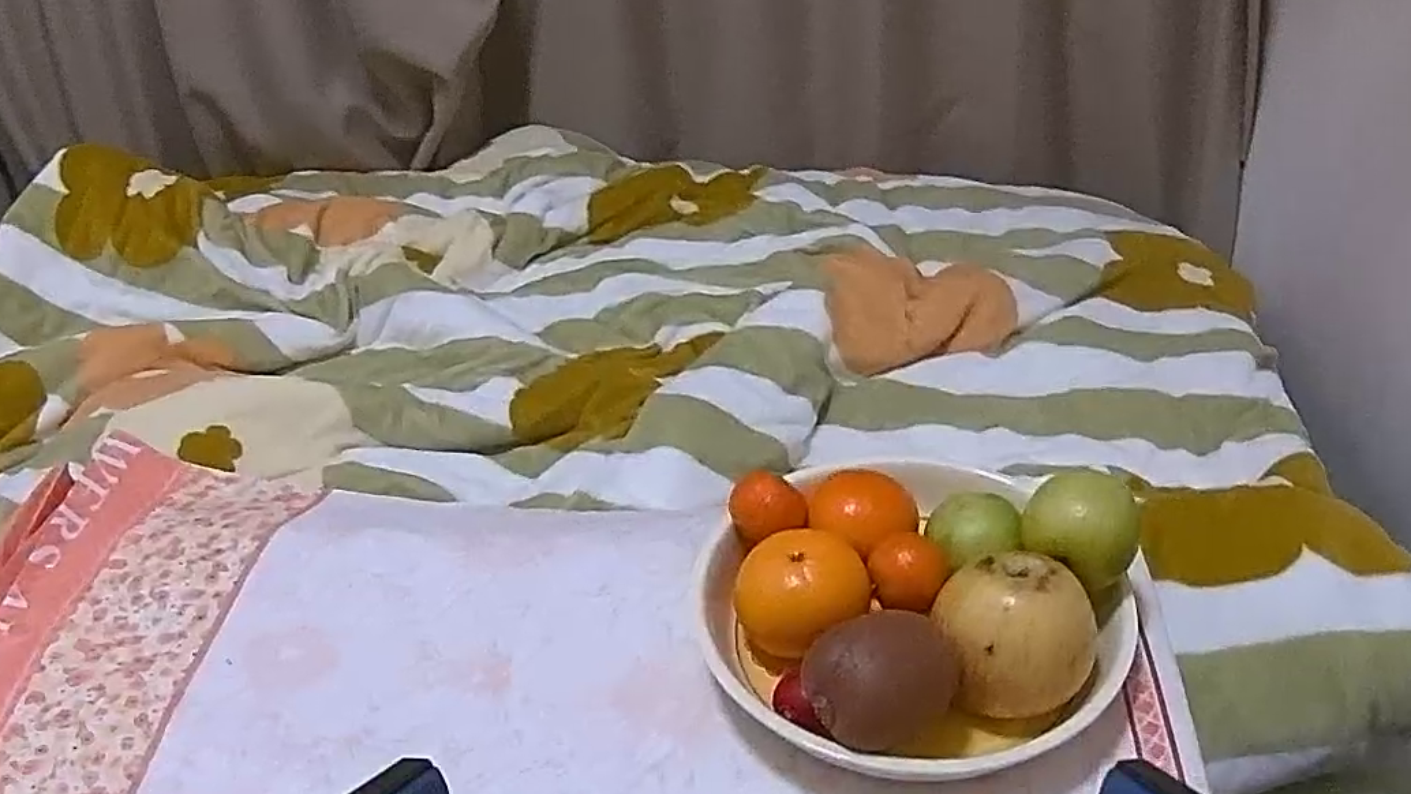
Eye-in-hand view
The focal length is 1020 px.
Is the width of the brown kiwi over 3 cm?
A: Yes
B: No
A
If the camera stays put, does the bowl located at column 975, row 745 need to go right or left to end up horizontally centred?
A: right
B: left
B
